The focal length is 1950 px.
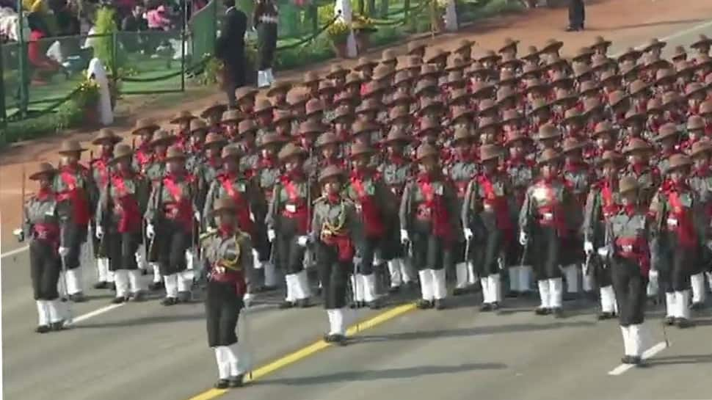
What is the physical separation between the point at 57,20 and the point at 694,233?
1826 cm

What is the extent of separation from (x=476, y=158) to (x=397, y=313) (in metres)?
2.33

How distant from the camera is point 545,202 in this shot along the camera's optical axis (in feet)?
78.1

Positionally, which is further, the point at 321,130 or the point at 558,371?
the point at 321,130

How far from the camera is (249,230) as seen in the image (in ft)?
81.4

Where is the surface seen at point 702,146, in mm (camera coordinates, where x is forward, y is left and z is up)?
(23547, -4170, 646)

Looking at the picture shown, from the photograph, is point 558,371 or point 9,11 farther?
point 9,11

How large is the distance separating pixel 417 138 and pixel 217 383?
5.94m

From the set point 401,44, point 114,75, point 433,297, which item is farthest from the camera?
point 401,44

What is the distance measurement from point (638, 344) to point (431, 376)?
2.32m

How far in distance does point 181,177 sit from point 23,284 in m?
3.14

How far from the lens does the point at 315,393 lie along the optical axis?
20.9 m

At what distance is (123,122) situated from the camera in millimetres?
35750

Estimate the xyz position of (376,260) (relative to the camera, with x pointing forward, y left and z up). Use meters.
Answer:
(24.95, -0.26, -0.77)

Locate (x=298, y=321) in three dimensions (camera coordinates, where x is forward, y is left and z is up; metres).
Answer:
(23.89, 0.70, -1.48)

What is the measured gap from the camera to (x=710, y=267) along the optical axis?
937 inches

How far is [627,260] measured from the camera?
21.6 meters

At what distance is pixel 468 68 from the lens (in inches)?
1206

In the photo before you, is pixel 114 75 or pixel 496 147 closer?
pixel 496 147

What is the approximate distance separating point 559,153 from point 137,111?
46.6ft

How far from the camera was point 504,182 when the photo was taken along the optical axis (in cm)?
2433

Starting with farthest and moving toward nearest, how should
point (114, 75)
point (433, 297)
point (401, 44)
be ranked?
point (401, 44) > point (114, 75) > point (433, 297)

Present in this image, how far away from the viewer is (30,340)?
23656mm
